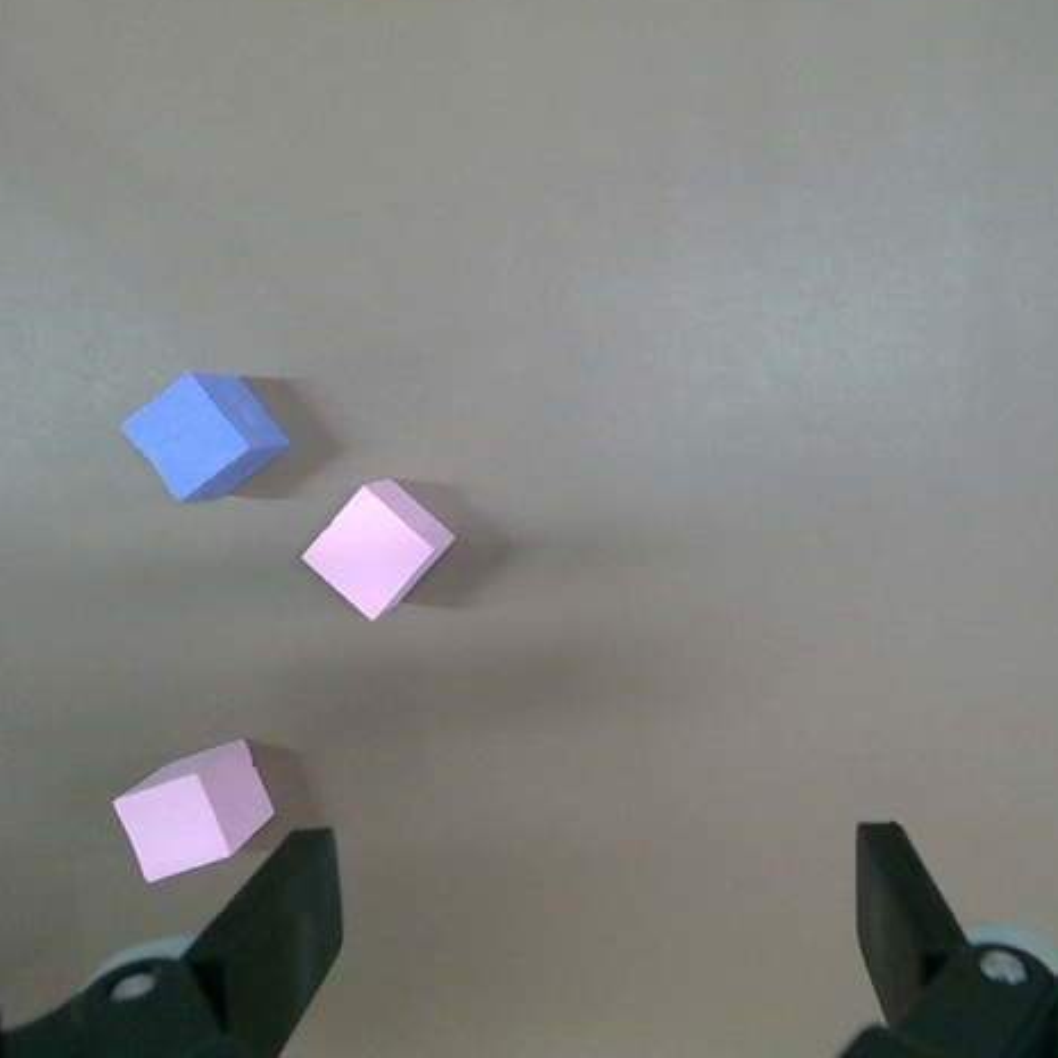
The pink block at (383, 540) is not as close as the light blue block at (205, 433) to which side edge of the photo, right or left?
Left.

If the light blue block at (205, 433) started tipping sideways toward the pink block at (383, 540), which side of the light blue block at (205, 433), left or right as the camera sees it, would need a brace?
Right.

